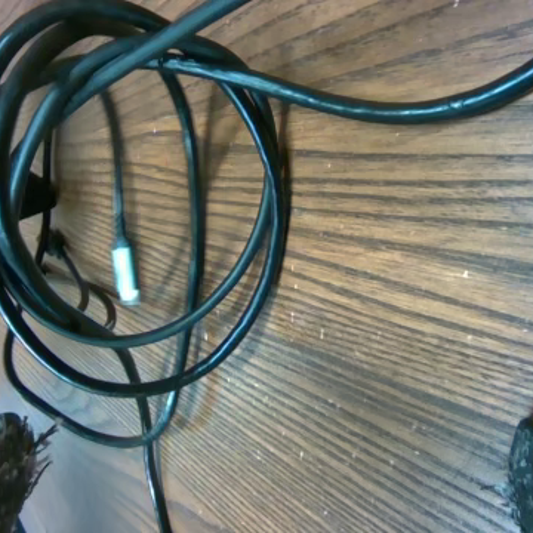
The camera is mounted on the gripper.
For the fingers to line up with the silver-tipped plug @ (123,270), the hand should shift 7 centimeters to the left.
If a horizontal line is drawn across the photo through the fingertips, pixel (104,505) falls below it.
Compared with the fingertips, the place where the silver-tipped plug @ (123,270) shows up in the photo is higher.
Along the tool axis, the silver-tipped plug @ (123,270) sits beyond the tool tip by 13 centimeters.
